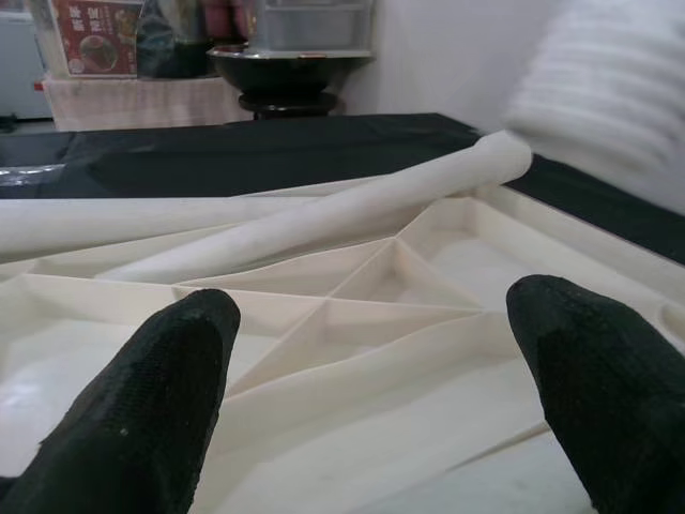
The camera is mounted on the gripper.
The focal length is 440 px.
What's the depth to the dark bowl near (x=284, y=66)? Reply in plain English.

99.6 centimetres from the camera.

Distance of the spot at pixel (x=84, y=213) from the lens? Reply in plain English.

30.7 centimetres from the camera.

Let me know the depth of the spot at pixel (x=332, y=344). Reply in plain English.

The camera is 25.1 centimetres from the spot at pixel (x=332, y=344).

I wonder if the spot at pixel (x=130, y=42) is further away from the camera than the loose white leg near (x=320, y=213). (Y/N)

Y

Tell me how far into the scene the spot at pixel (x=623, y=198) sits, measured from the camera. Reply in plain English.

55.6 centimetres.

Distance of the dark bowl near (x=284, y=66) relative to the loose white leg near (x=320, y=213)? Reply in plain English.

Straight line: 77.0 centimetres.

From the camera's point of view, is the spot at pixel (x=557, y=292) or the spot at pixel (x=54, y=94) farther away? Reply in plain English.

The spot at pixel (x=54, y=94), by depth.

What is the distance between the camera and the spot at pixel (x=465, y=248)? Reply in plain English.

38.2 centimetres or so.

